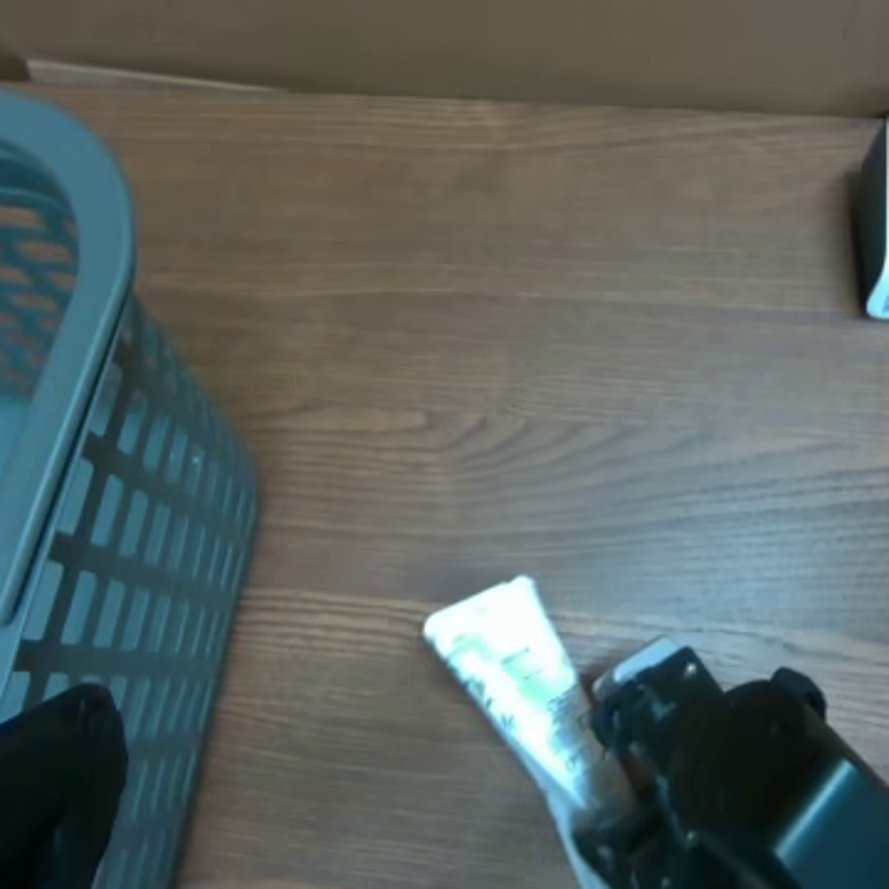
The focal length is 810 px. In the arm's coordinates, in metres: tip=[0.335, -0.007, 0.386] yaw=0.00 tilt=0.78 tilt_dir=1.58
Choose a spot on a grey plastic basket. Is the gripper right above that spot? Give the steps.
Grey plastic basket: pixel (40, 551)
Where the gripper would land: (533, 721)
Gap right in the image: about -0.150 m
Gap up in the image: about 0.048 m
Image right, in the arm's axes = (cos(yaw), sin(yaw)) = (cos(0.00), sin(0.00)) = (1.000, 0.000)
Image up, in the arm's axes = (-sin(yaw), cos(yaw)) = (0.000, 1.000)
Move = gap right * image right + gap up * image up = -0.150 * (1.000, 0.000) + 0.048 * (0.000, 1.000) = (-0.150, 0.048) m
Goal = tip + move = (0.335, -0.007) + (-0.150, 0.048) = (0.185, 0.041) m
Length of the move = sqrt((-0.150)^2 + 0.048^2) = 0.157 m
Lined up (within 0.02 m)? 0.157 >= 0.02, so no
